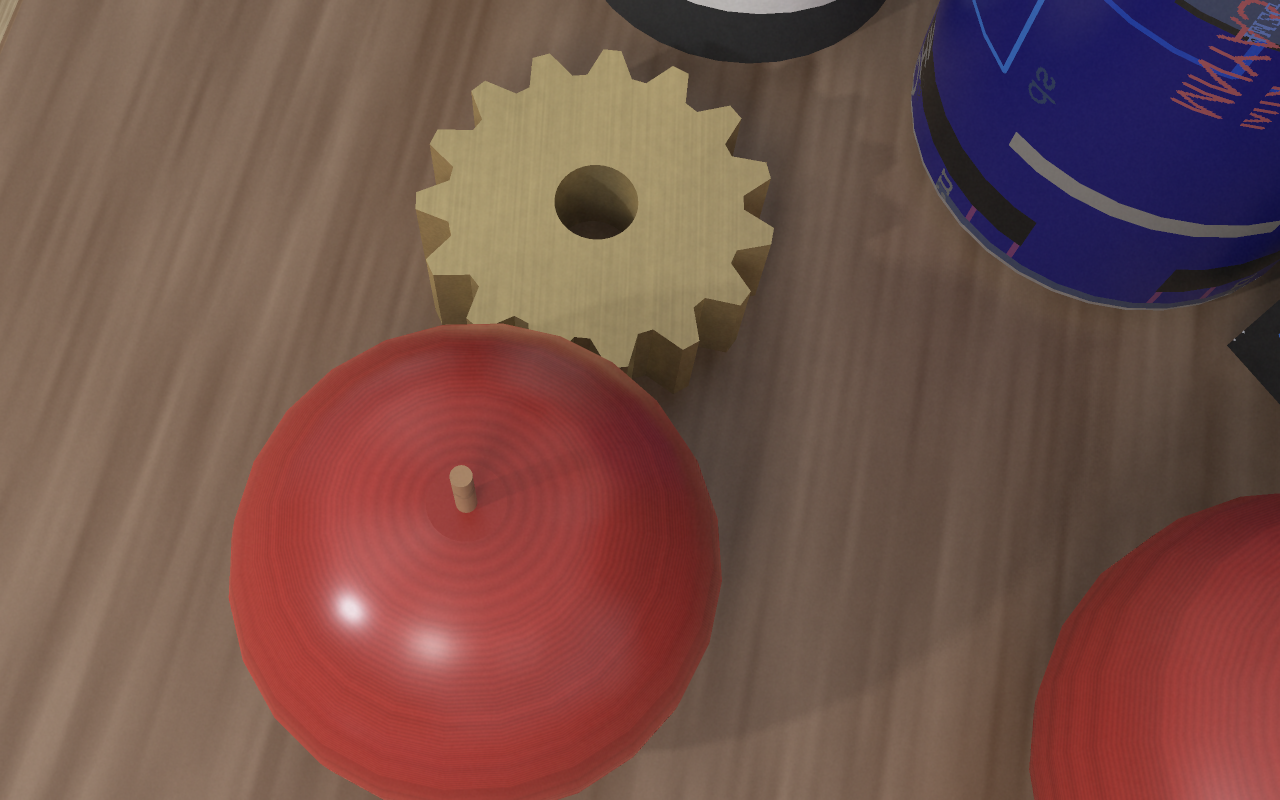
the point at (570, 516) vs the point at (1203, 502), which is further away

point at (1203, 502)

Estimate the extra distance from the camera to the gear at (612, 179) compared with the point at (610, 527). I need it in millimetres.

62

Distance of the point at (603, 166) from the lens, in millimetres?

227

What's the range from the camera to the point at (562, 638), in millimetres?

164

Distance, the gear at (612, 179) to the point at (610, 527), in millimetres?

80

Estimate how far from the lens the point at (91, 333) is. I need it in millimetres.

233

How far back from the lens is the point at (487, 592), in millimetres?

162

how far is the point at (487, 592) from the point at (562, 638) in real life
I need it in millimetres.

10

